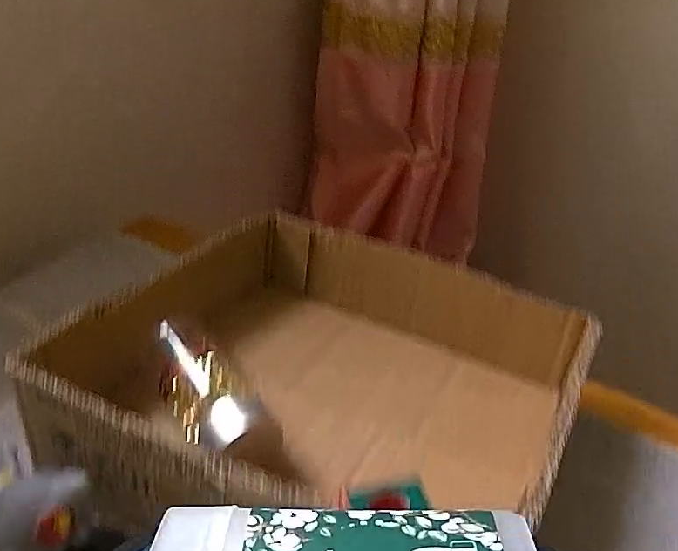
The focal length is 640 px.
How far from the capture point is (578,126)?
100.5 cm

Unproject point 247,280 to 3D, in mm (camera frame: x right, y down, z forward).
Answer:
(-67, 3, 479)

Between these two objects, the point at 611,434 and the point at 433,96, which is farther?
the point at 433,96

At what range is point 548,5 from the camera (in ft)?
3.151

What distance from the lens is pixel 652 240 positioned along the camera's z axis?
0.999m

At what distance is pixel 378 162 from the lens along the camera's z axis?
0.859 m

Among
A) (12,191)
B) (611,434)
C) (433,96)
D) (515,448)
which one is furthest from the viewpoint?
(433,96)

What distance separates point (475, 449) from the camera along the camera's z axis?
0.369m

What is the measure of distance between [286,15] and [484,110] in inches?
11.77

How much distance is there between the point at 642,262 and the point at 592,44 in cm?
37.4

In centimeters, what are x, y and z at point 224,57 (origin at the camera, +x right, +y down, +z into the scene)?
(-13.3, -26.2, 73.3)

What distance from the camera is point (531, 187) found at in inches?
42.74

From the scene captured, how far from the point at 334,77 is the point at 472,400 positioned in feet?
1.802

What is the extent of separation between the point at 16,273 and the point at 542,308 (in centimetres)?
47.2

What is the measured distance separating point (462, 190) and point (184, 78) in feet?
1.396

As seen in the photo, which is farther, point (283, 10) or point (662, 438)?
point (283, 10)

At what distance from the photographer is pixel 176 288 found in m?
0.403

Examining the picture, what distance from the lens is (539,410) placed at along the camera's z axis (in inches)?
16.12

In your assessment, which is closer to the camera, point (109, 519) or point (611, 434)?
point (109, 519)

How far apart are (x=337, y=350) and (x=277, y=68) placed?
514 mm

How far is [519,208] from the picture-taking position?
3.633 feet

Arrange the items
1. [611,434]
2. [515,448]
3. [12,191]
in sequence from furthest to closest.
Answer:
[12,191]
[611,434]
[515,448]

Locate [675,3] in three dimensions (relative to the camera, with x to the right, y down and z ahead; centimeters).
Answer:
(51.0, -44.6, 85.0)
